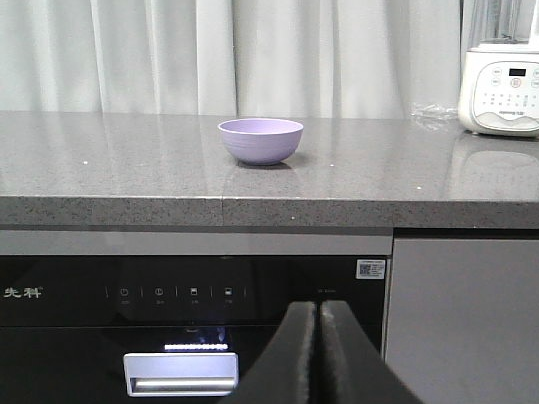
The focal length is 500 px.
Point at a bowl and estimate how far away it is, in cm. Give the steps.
Position in the image: (256, 140)
Edge pixels: (223, 141), (299, 141)
Size in the image = 299 - 223 = 76 px
Actual size ≈ 11.5 cm
Depth = focal length * actual size / size in the image = 500 * 11.5 / 76 = 75.7 cm
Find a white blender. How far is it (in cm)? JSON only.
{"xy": [516, 72], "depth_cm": 94.9}
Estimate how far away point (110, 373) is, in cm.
73.2
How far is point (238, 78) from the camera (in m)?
1.21
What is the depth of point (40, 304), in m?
0.69
